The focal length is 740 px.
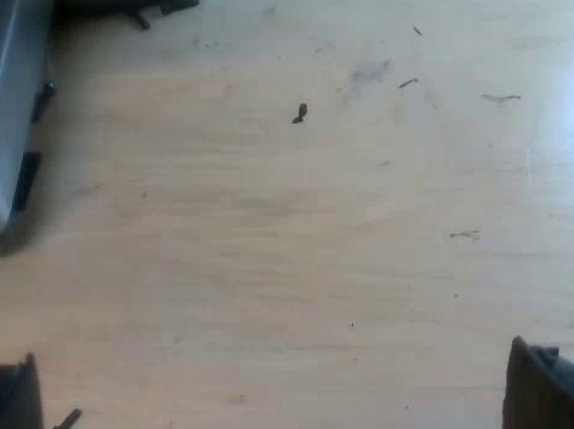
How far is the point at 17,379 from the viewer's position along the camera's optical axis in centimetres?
9.4

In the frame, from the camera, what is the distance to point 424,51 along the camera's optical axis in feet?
1.301

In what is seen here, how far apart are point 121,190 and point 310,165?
0.308 ft

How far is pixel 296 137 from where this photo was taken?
37.4cm

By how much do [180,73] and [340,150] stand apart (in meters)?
0.107

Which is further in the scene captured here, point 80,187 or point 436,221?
point 80,187

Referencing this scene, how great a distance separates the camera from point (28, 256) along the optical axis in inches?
13.83

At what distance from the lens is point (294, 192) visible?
35.4 cm

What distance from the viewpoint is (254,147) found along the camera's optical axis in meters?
0.373

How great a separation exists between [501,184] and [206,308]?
14.4cm

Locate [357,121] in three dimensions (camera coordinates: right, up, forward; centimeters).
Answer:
(3.5, 4.6, 37.4)

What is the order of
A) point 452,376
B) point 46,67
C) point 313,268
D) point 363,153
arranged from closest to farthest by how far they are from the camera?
point 452,376 < point 313,268 < point 363,153 < point 46,67

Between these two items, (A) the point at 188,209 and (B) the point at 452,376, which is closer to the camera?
(B) the point at 452,376

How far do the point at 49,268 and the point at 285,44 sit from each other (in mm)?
176

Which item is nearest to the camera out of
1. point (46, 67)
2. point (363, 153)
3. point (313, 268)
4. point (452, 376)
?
point (452, 376)

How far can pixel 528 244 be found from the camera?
1.052 feet

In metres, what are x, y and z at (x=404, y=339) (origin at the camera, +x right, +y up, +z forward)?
(0.048, -0.051, 0.302)

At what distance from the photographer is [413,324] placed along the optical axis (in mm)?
305

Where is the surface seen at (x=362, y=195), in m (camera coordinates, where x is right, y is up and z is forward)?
(0.035, 0.009, 0.347)

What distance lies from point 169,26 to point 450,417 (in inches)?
10.82

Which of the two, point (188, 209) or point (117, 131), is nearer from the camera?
point (188, 209)

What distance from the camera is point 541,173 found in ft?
1.120

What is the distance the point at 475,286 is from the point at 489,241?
0.93 inches
